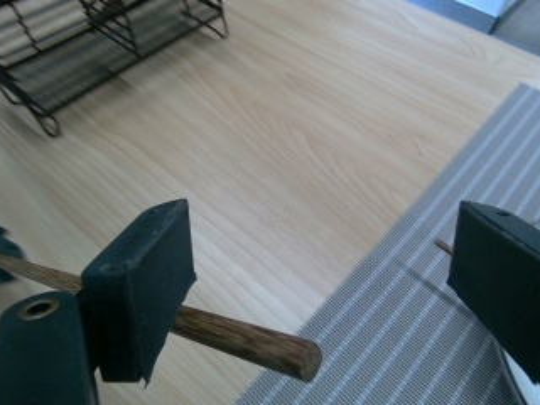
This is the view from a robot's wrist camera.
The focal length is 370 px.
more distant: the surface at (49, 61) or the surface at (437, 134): surface at (49, 61)
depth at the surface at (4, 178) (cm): 29.7
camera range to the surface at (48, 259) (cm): 25.6
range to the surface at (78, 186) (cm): 29.1
